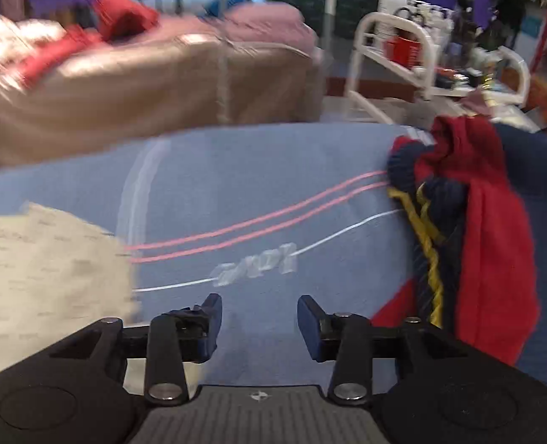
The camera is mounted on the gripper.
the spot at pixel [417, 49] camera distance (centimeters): 67.6
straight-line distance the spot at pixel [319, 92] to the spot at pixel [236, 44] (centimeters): 52.4
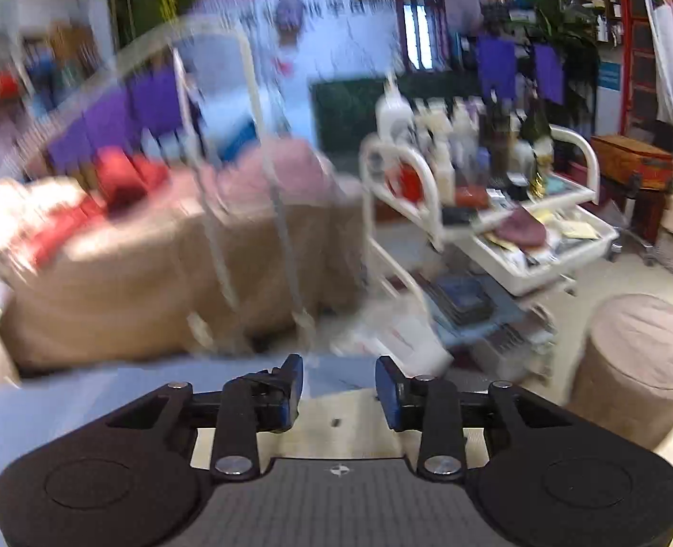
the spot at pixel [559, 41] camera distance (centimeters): 189.1
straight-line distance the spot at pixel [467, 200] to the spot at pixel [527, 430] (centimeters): 65.2
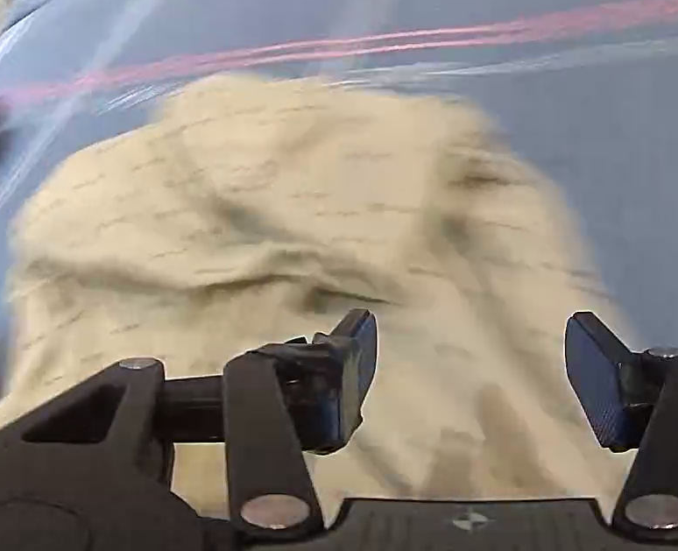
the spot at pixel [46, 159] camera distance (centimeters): 56.0
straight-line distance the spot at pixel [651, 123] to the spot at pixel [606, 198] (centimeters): 5.4
